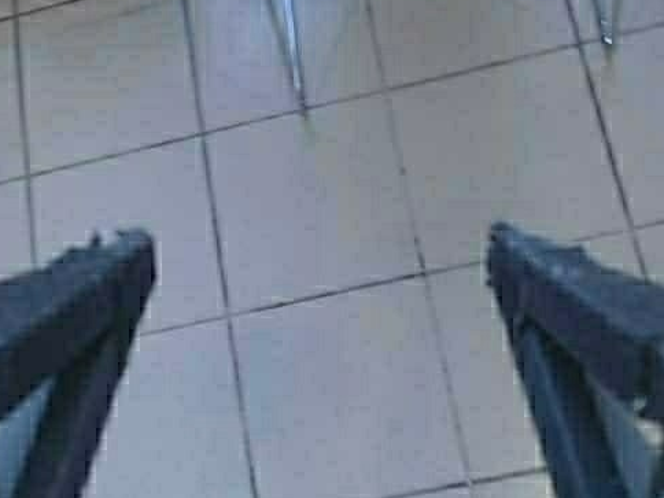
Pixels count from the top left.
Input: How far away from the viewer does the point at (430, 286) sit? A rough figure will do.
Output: It's 1.2m away.
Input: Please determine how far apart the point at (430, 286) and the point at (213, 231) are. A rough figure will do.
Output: Roughly 0.3m.
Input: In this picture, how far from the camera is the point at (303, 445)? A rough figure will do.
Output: 1.2m.
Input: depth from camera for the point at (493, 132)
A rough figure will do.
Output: 1.3m, roughly.
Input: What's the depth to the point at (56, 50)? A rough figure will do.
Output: Somewhere near 1.4m.
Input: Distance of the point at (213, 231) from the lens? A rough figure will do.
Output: Its depth is about 1.3m.
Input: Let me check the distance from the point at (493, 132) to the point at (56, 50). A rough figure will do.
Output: About 0.7m.
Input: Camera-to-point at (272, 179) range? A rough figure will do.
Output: Its depth is about 1.3m.
